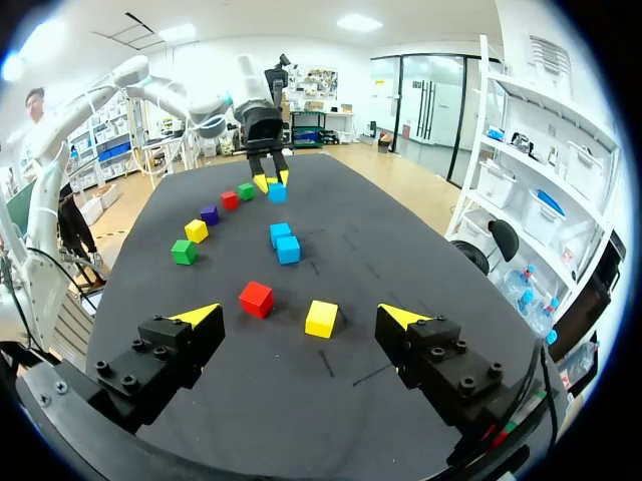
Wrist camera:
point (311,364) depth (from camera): 19.7cm
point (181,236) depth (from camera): 37.0cm
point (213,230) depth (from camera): 39.1cm
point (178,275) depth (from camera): 29.0cm
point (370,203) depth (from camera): 50.2cm
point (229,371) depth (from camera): 18.2cm
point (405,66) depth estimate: 292.7cm
